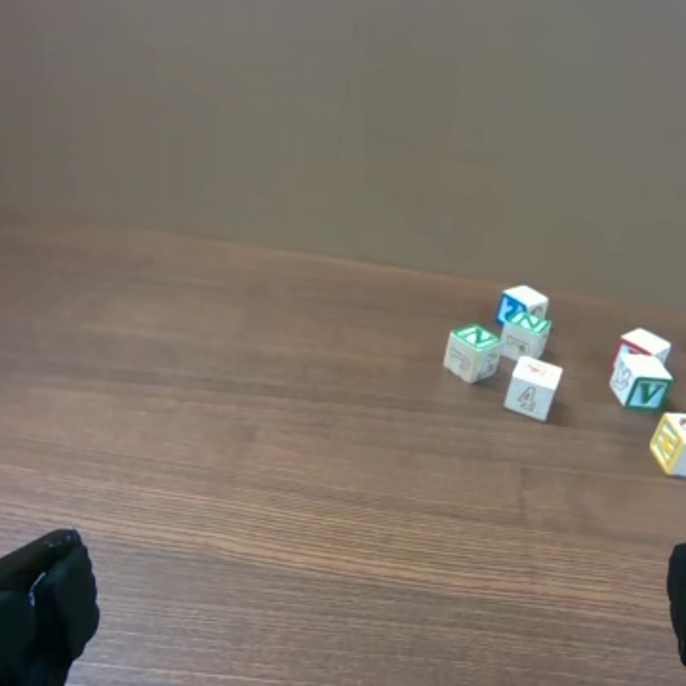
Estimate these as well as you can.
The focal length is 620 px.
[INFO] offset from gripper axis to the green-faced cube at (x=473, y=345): right by 59 mm / down by 124 mm
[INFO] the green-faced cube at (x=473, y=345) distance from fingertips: 356 mm
